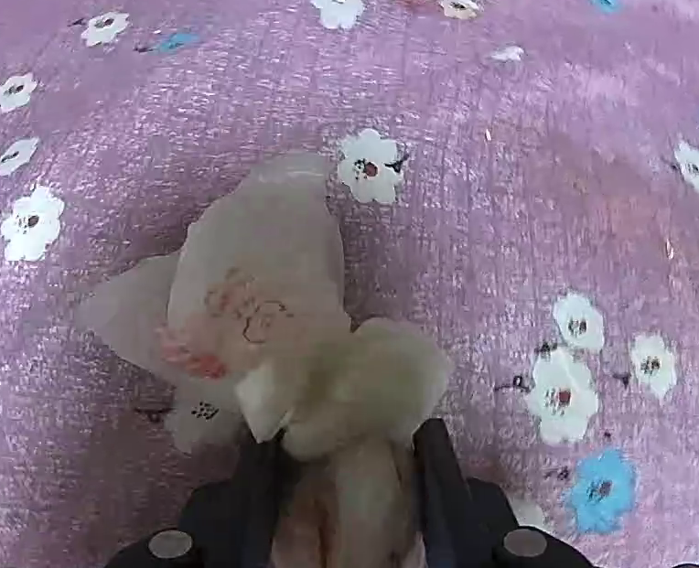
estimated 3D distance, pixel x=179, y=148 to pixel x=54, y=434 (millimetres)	92
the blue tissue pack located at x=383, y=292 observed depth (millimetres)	Blue tissue pack not found
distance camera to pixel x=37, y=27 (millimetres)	188
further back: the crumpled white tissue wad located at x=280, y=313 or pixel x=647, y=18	pixel x=647, y=18
